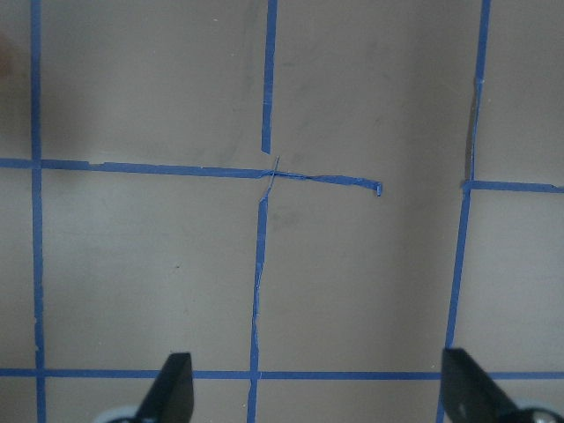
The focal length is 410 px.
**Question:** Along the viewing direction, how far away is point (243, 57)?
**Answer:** 43.7 cm.

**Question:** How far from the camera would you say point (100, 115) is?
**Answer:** 43.3 cm.

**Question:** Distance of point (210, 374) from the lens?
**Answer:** 48.2 cm.

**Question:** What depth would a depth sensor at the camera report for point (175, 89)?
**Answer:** 43.6 cm.

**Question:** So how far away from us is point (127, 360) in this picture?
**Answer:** 47.1 cm.

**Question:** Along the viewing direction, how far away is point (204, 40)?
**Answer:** 43.1 cm.

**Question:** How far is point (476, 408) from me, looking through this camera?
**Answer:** 11.9 cm.

